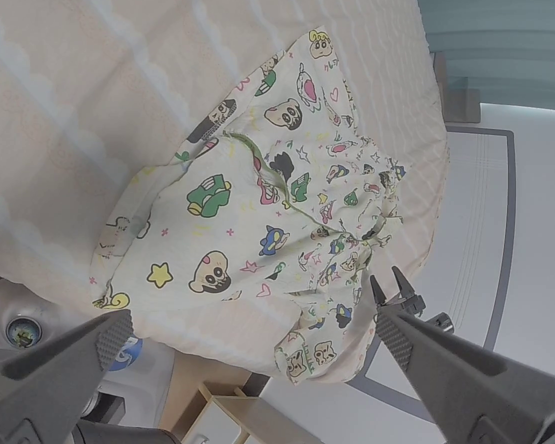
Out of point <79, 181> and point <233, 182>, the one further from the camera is point <233, 182>.
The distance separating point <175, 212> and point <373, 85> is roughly 50 cm.
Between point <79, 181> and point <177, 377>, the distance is 90 cm.
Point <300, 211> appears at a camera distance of 36 cm.
